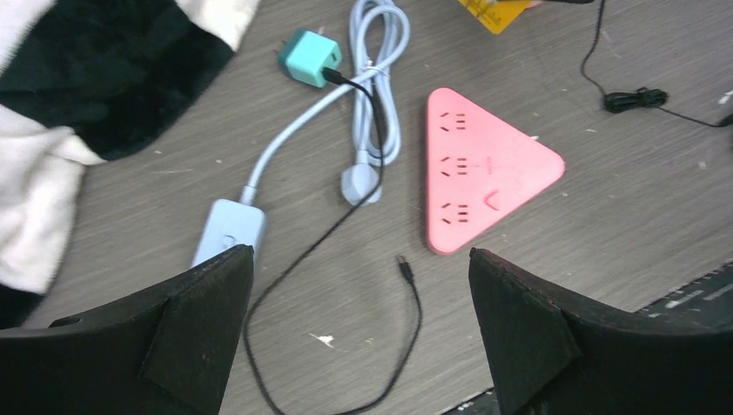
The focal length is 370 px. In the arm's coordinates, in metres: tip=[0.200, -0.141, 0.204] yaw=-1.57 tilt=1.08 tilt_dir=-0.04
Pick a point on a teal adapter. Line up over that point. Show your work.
Teal adapter: at (309, 54)
Spot straight below the gripper: (343, 274)
Error right in the picture ~ -0.036 m
Error up in the picture ~ 0.192 m
Picture right, in the arm's axes = (cos(yaw), sin(yaw)) = (cos(-1.57), sin(-1.57)) = (0.001, -1.000)
Picture up, in the arm's axes = (-sin(yaw), cos(yaw)) = (1.000, 0.001)
Move = error right * picture right + error up * picture up = -0.036 * (0.001, -1.000) + 0.192 * (1.000, 0.001) = (0.192, 0.036) m
New position = tip + move = (0.200, -0.141) + (0.192, 0.036) = (0.392, -0.105) m
Length of the move = sqrt(0.192**2 + 0.036**2) = 0.195 m
Already lined up (within 0.02 m)? 0.195 >= 0.02, so no
